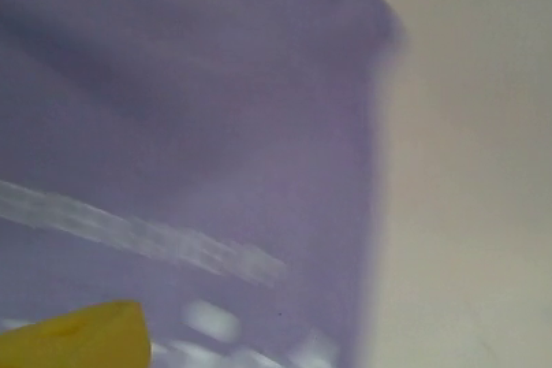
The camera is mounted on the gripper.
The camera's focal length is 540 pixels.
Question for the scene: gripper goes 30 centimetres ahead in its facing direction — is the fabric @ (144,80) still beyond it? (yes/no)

no

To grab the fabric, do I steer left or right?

left

